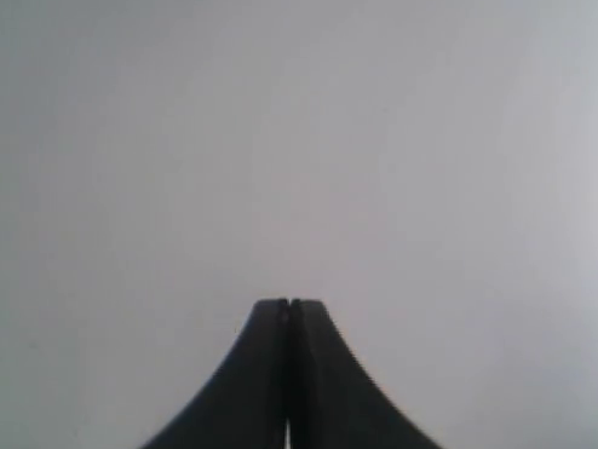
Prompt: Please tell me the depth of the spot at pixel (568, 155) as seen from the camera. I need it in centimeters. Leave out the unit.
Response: 44.7

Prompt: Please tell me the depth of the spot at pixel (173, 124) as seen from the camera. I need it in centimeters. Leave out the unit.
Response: 40.7

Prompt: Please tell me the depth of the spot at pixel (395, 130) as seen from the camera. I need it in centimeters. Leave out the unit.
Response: 42.8

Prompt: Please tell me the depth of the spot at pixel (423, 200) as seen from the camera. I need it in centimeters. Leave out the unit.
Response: 43.9

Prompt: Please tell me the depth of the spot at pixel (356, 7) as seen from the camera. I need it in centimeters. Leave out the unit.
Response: 40.9

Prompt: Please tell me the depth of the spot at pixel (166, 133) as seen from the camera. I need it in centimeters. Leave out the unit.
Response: 40.8

